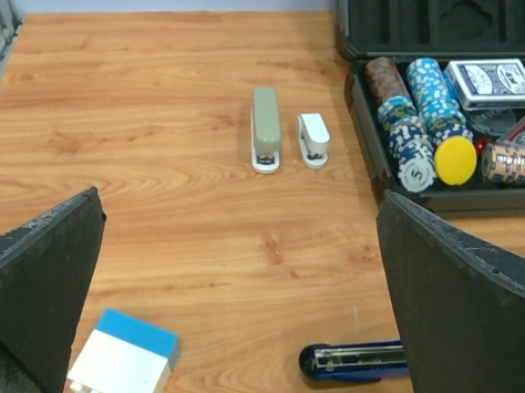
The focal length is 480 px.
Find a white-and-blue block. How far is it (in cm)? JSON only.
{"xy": [126, 360], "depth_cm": 35.3}
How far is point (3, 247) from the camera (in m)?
0.096
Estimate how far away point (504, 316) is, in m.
0.079
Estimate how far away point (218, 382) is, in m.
0.375
